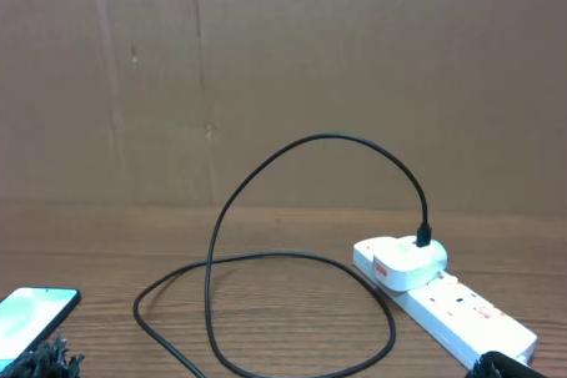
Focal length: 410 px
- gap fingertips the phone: 38.2 cm.
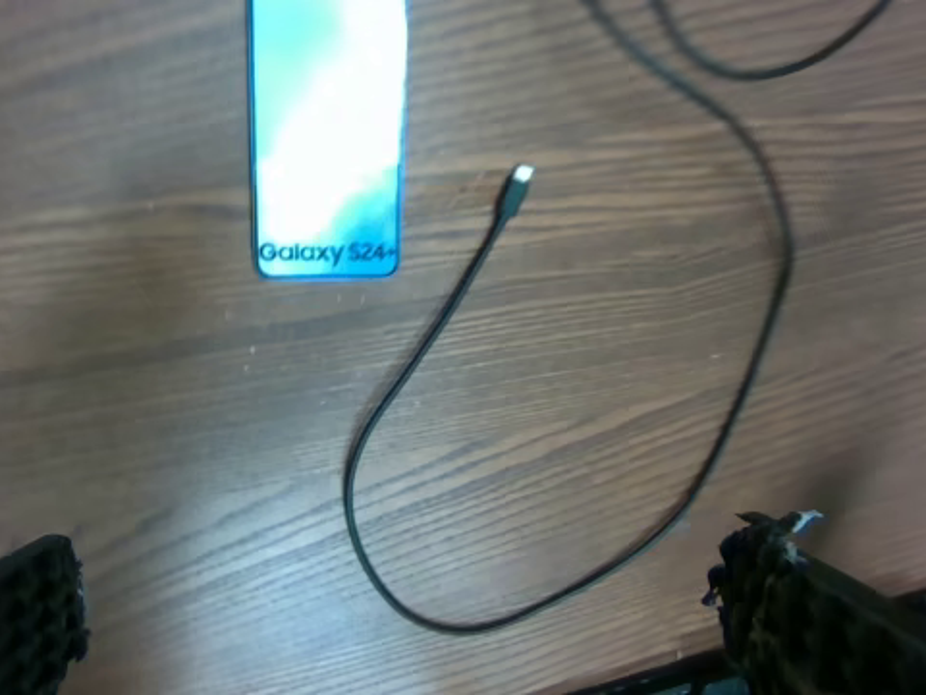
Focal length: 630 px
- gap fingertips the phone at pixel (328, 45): 27.3 cm.
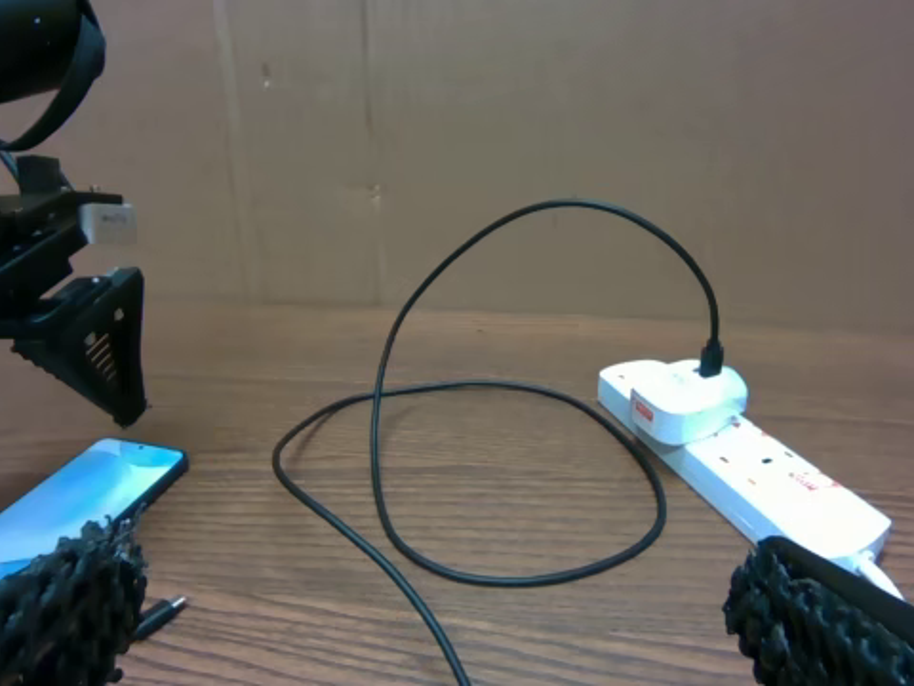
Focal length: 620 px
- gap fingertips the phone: 36.7 cm.
